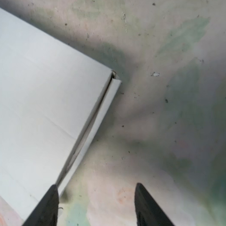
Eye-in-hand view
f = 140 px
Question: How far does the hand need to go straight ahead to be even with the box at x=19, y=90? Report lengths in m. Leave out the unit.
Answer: 0.072

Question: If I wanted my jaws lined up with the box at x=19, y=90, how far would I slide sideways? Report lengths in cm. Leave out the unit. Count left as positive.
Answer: 7.2

